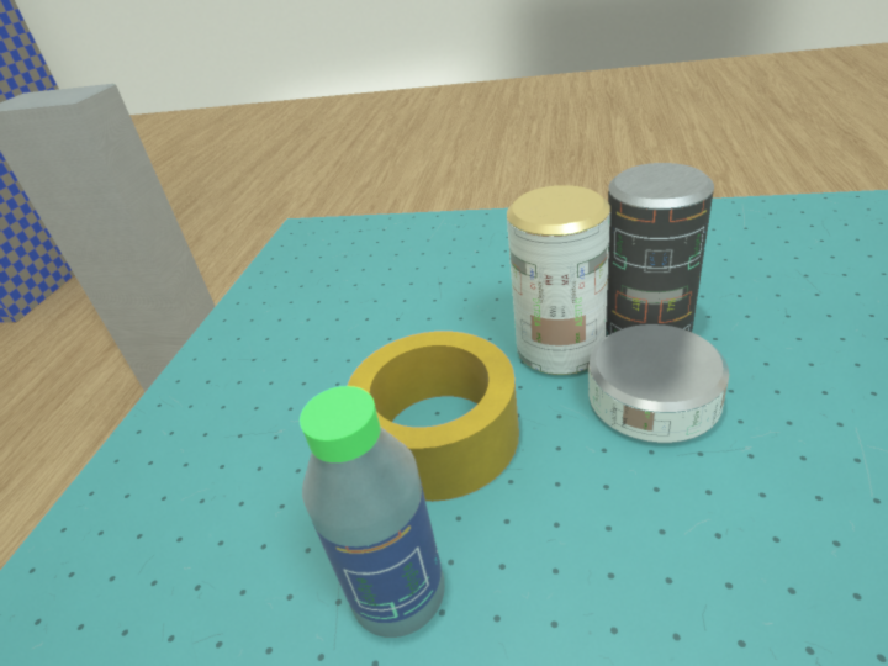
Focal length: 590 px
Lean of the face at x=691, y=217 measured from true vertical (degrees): 0
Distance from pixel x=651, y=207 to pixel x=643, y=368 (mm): 101
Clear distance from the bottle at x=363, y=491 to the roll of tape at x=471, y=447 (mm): 31
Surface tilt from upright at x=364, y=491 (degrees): 25
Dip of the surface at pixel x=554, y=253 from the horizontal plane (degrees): 90
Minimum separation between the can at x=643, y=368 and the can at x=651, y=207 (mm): 6
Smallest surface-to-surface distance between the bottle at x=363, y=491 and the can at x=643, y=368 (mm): 140
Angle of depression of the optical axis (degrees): 37
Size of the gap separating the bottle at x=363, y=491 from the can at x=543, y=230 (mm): 159
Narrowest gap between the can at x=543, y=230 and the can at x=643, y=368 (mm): 6
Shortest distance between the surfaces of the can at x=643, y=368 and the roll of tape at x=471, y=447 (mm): 51
